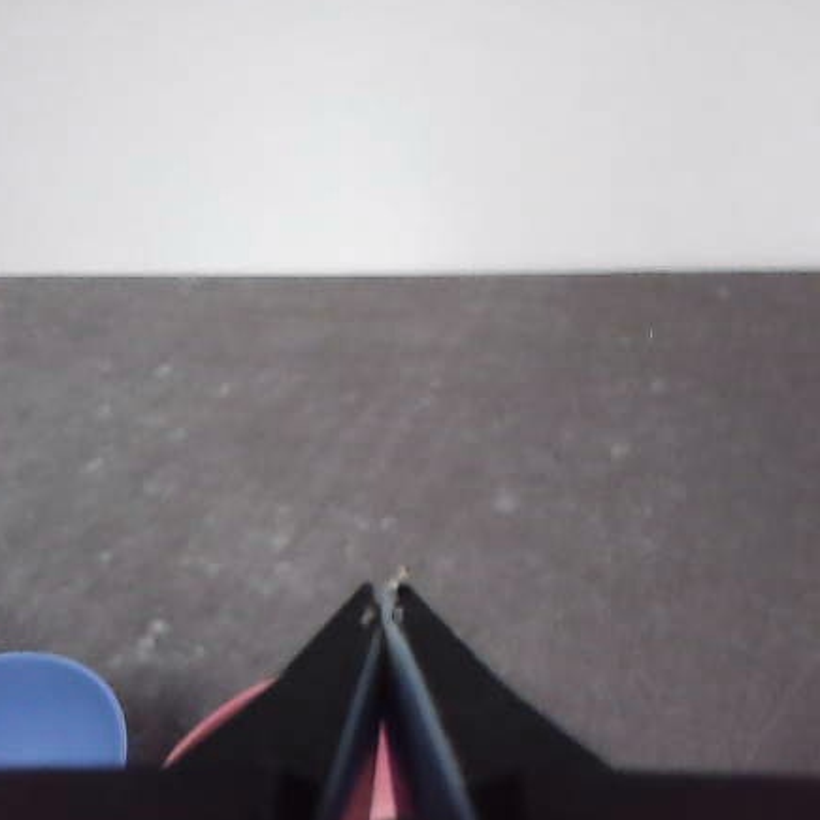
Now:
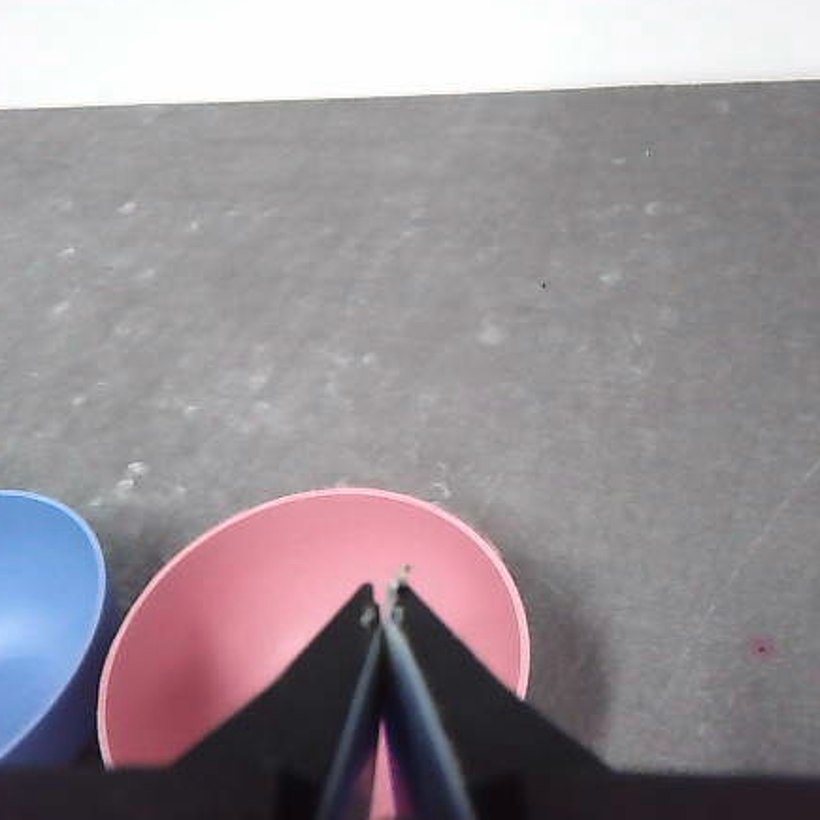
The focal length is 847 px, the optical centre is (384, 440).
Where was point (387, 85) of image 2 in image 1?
[408, 264]
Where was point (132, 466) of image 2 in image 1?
[154, 624]
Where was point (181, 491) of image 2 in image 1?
[201, 651]
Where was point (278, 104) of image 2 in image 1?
[307, 278]
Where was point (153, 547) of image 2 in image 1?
[171, 710]
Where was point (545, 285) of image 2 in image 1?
[558, 456]
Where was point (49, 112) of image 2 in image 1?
[95, 279]
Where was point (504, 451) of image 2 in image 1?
[519, 620]
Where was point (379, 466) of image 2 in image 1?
hidden
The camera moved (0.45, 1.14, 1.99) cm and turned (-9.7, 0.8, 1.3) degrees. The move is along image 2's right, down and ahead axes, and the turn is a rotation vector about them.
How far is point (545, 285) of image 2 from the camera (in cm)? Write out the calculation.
In image 1: (558, 456)
Lens distortion: small
Without the rotation = (558, 456) rotated by (9.7, -0.8, -1.3) degrees = (546, 308)
Parallax in y = 308 - 285 = 23 px
Pixels from centre = 308 - 440 = -132 px
Depth = (focal length * move down - pixels from centre * move ahead) / parallax = (847 * 1.14 - (-132) * 1.99) / 23 = (965.58 - (-262.68)) / 23 = 1228.26 / 23 = 53.4 cm
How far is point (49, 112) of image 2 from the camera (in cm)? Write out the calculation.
In image 1: (95, 279)
Lens distortion: small
Without the rotation = (95, 279) rotated by (9.7, -0.8, -1.3) degrees = (62, 130)
Parallax in y = 130 - 112 = 18 px
Pixels from centre = 130 - 440 = -310 px
Depth = (focal length * move down - pixels from centre * move ahead) / parallax = (847 * 1.14 - (-310) * 1.99) / 18 = (965.58 - (-616.9)) / 18 = 1582.48 / 18 = 87.9 cm
